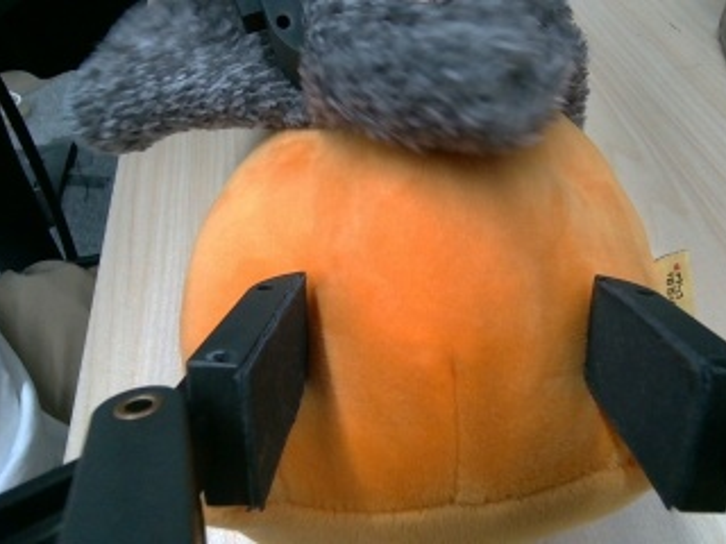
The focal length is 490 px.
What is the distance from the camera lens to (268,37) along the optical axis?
13.4 centimetres

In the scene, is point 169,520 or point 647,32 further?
point 647,32

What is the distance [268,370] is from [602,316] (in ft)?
0.191

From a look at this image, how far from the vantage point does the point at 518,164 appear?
0.311 ft

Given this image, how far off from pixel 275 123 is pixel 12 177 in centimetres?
35.7

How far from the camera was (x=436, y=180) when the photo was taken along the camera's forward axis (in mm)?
92

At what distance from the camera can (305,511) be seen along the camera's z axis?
89 millimetres

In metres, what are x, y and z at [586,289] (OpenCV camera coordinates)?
(0.043, 0.003, 0.092)

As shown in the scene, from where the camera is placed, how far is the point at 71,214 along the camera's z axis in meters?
1.199

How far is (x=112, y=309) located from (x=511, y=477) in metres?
0.180

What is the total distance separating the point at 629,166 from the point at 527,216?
0.582 ft

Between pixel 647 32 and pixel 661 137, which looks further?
pixel 647 32

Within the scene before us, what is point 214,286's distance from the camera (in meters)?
0.102

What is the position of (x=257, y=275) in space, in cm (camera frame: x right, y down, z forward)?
(-2.0, 0.1, 9.8)

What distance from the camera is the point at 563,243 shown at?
9.3cm

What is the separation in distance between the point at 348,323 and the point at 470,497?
3.7 cm

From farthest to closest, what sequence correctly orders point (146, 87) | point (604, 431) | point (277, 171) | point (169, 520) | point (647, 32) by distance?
1. point (647, 32)
2. point (146, 87)
3. point (277, 171)
4. point (604, 431)
5. point (169, 520)

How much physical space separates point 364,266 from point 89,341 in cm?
15.6

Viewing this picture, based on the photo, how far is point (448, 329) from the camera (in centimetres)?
8.5

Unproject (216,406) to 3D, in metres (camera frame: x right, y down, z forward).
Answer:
(-0.019, 0.017, 0.065)

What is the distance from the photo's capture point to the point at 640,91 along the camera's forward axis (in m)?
0.267

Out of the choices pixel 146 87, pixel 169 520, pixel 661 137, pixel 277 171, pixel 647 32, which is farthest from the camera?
pixel 647 32

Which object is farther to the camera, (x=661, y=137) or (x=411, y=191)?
(x=661, y=137)
